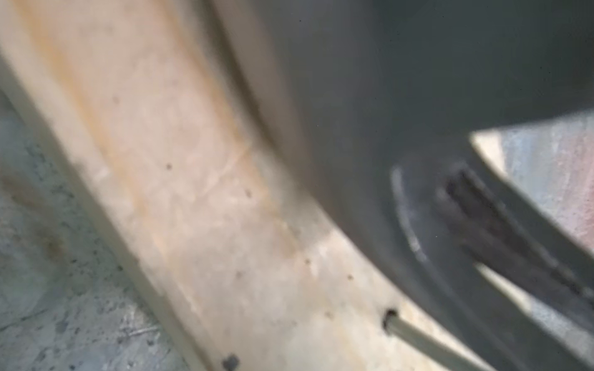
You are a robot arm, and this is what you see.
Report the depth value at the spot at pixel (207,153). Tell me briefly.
It's roughly 2.5 inches from the lens.

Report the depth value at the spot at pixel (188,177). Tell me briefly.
It's roughly 2.4 inches from the lens.

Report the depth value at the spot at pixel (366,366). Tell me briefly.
It's roughly 3.6 inches from the lens.

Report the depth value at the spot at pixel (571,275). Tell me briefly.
It's roughly 3.0 inches from the lens.

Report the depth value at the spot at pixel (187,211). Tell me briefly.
It's roughly 2.4 inches from the lens.

